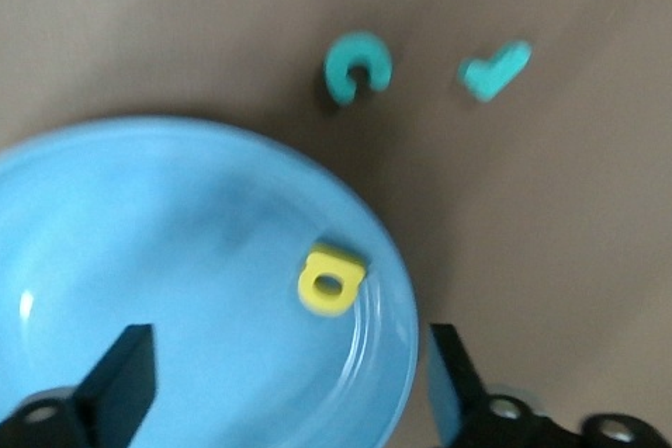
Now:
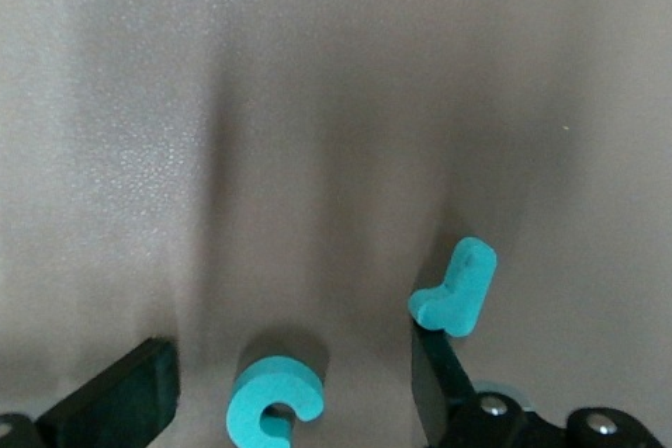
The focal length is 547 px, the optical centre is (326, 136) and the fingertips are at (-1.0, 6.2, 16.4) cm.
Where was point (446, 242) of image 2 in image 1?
[502, 37]
